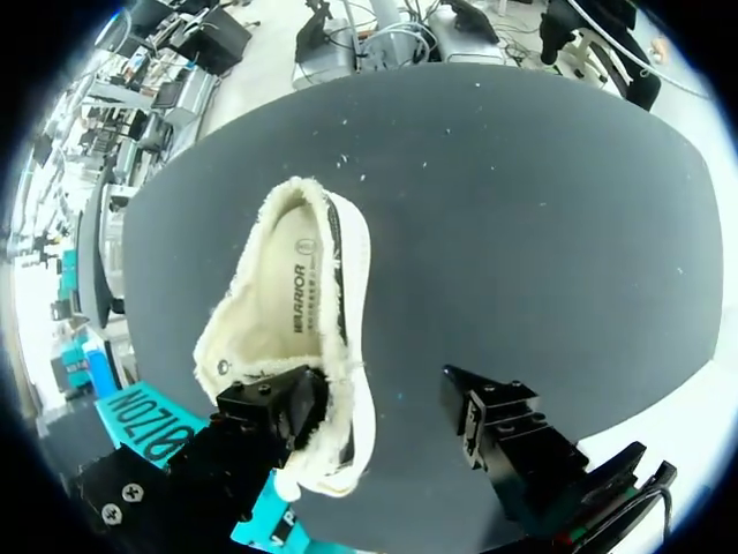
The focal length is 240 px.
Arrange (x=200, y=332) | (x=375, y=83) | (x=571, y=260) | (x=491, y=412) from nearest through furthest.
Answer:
(x=491, y=412) → (x=571, y=260) → (x=375, y=83) → (x=200, y=332)

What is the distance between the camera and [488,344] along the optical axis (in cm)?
16.6

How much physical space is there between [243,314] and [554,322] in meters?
0.222

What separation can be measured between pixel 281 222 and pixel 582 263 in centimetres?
23.4

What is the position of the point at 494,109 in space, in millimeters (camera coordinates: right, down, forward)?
(99, -146, 147)

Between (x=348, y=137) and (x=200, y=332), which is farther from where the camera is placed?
(x=200, y=332)

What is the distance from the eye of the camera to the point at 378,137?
17.3 centimetres

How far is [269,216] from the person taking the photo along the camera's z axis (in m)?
0.149

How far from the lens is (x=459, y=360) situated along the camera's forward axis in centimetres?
17.2

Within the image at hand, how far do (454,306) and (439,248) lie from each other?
0.043 m

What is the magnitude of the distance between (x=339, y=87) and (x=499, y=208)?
18.4 centimetres

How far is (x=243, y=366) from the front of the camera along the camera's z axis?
0.391 feet

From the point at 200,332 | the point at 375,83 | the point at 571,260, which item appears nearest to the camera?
the point at 571,260

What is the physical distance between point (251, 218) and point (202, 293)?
0.114 m

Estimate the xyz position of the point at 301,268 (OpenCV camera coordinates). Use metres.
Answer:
(-0.051, -0.010, 0.163)

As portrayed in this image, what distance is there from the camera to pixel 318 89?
181mm

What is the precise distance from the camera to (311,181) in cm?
13.9

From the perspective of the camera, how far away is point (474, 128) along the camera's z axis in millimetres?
154

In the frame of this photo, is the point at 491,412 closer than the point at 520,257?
Yes

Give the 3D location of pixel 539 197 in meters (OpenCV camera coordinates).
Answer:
(0.125, -0.065, 0.148)

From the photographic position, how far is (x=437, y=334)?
6.85 inches

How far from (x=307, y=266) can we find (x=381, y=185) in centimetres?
8.2
